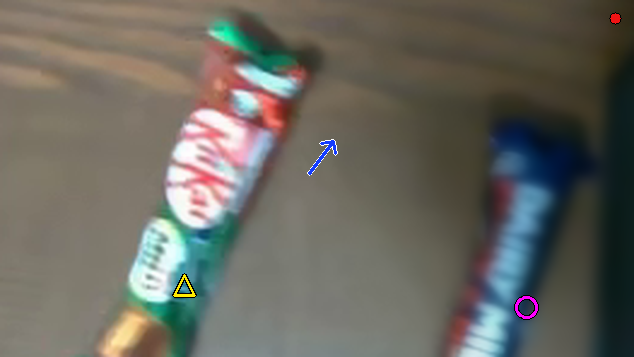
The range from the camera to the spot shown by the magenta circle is 0.252 m.
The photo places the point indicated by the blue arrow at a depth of 0.294 m.
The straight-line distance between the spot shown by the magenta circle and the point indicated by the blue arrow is 0.093 m.
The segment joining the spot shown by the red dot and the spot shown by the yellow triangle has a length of 0.185 m.
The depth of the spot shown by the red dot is 0.290 m.
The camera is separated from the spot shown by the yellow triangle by 0.271 m.
